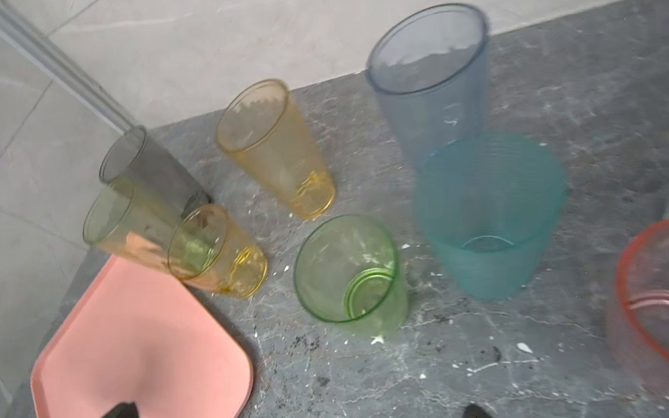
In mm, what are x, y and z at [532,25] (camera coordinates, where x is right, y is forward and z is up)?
(219, 411, 191)

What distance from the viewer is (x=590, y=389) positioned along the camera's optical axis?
23.3cm

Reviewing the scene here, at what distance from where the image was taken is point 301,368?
0.31 meters

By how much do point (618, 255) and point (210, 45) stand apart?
57.5 centimetres

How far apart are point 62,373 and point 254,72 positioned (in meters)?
0.55

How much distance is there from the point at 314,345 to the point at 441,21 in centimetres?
28.4

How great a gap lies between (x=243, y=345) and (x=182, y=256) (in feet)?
0.38

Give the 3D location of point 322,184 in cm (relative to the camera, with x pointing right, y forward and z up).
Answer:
(-1.6, 37.0, 2.5)

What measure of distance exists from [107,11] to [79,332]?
0.50 metres

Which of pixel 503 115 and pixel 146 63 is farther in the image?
pixel 146 63

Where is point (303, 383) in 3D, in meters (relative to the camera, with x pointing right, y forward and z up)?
(-0.031, 0.303, -0.157)

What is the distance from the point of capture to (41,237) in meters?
0.59

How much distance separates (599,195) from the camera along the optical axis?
0.29 metres

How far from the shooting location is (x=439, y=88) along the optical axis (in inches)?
9.15

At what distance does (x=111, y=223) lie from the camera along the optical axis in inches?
14.15

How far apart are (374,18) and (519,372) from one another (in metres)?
0.42

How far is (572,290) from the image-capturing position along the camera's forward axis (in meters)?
0.27

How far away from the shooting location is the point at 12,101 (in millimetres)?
560

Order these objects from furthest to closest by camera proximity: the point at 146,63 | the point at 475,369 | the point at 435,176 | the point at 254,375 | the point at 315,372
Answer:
the point at 146,63 > the point at 254,375 > the point at 315,372 > the point at 475,369 > the point at 435,176

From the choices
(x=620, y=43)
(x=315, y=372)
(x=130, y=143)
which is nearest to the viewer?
(x=315, y=372)

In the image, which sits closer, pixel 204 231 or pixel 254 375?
pixel 254 375

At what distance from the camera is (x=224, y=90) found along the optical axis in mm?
614

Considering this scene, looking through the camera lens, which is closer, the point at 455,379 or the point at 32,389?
the point at 455,379
